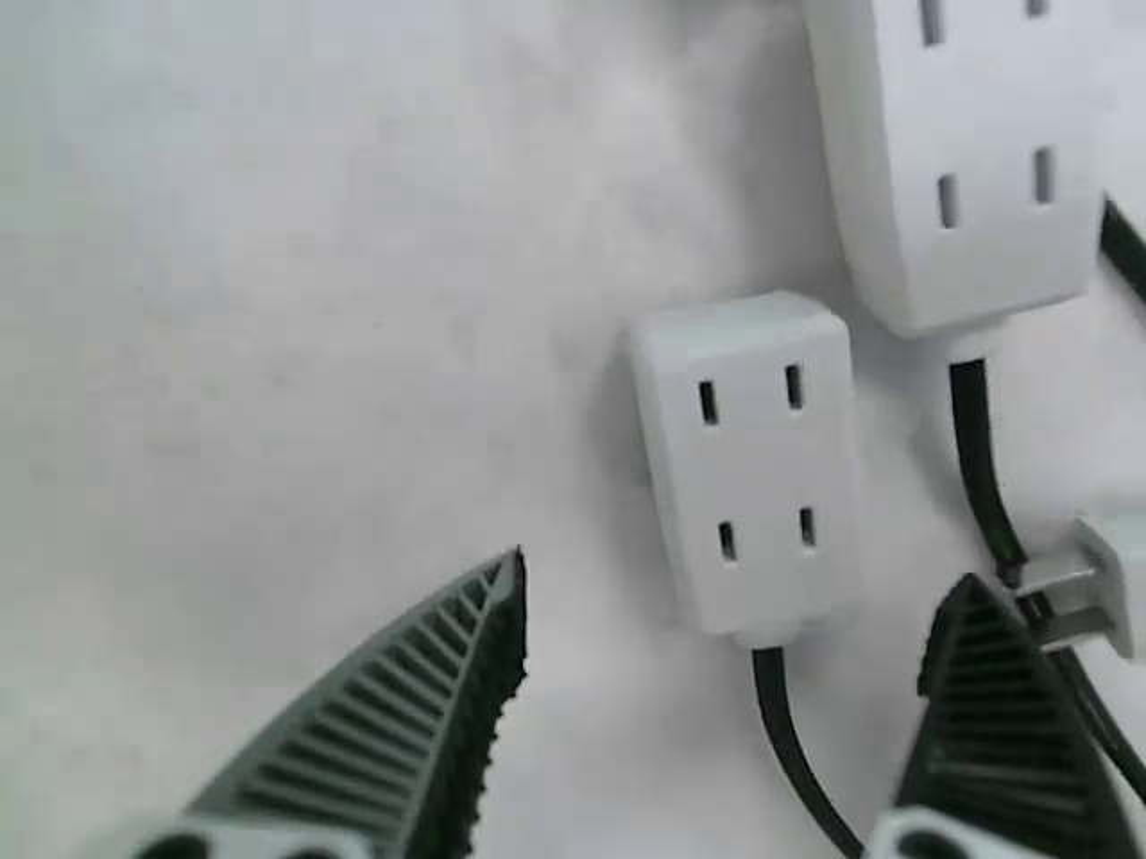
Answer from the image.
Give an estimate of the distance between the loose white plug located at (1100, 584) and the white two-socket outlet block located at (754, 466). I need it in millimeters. Approx. 57mm
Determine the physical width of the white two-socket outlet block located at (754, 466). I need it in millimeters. Approx. 29mm
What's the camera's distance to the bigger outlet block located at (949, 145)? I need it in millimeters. Approx. 100mm
